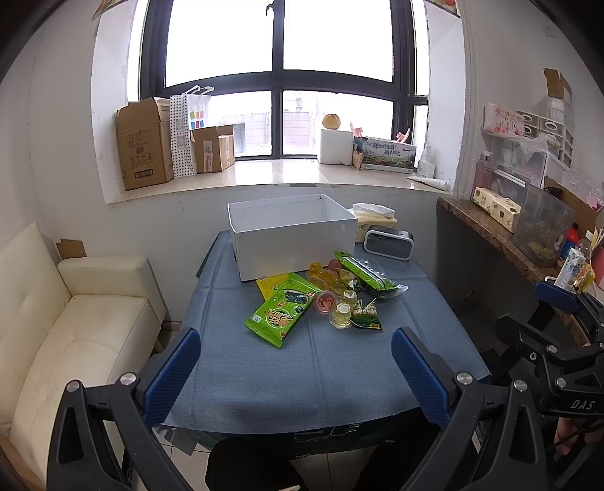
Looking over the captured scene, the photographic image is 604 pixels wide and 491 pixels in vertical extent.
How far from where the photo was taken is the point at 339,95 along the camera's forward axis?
1.041m

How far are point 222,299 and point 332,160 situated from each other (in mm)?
893

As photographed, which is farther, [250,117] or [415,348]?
[250,117]

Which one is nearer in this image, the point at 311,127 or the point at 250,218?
the point at 250,218

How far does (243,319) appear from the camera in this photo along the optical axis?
425mm

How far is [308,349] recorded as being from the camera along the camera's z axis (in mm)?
373

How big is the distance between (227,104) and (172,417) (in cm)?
135.6

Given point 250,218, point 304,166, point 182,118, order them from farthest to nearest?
point 304,166
point 182,118
point 250,218

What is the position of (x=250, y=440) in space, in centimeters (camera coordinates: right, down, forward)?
(-7.4, 28.0, 27.8)

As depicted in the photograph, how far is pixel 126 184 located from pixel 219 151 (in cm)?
46.9

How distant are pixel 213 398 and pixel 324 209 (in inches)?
22.80

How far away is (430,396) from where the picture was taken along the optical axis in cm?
6.8

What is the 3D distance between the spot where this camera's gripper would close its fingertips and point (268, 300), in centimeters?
30.9

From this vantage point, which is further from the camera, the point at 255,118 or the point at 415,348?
the point at 255,118

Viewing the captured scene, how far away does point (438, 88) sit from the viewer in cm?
69.6

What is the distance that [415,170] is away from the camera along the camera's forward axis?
3.447 ft

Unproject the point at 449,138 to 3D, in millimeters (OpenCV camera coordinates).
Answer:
(656, -534, 744)

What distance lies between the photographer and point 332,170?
37.40 inches

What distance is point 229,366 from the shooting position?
33.9 cm

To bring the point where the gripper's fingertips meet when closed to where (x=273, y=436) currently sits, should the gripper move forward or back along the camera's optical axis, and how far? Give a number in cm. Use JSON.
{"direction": "forward", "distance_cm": 13.1}

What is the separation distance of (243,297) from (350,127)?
1.064 m

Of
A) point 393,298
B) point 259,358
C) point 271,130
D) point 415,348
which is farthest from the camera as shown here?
point 271,130

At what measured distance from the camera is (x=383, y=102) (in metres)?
1.062

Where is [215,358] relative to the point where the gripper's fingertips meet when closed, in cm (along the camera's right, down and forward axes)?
(-13.7, 12.8, 21.7)

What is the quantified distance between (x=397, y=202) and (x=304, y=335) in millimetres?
662

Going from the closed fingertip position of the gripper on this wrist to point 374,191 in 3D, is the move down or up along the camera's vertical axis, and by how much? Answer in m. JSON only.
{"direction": "up", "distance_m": 0.288}

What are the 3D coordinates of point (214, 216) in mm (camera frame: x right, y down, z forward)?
(-298, -161, 785)
